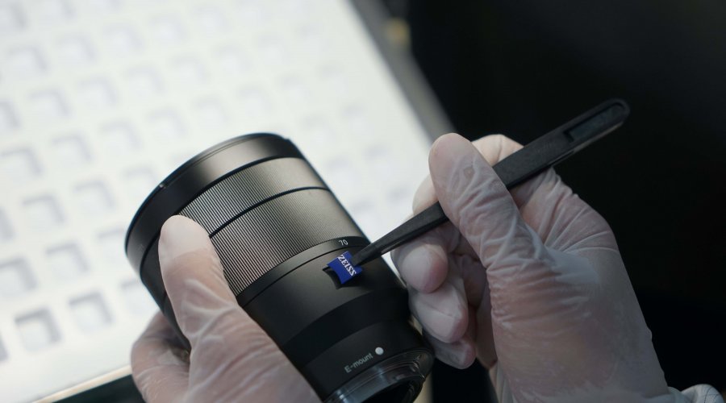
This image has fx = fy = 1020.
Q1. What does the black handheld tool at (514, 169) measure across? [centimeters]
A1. 1.1

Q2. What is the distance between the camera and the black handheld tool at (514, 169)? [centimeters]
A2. 39.2

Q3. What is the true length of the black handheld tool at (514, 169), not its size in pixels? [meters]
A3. 0.120

